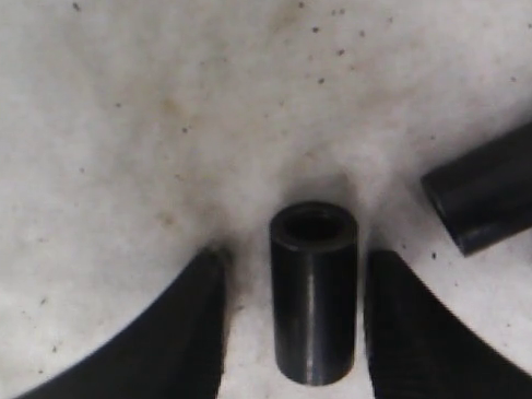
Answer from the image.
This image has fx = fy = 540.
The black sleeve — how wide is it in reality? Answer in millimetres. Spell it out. seventeen millimetres
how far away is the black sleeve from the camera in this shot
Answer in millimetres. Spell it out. one hundred three millimetres
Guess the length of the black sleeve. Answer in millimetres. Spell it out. thirty-eight millimetres
